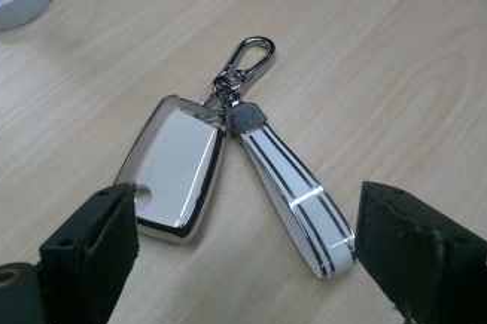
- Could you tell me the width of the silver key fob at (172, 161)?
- roughly 4.1 centimeters
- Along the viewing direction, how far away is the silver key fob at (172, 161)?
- roughly 14.7 centimeters
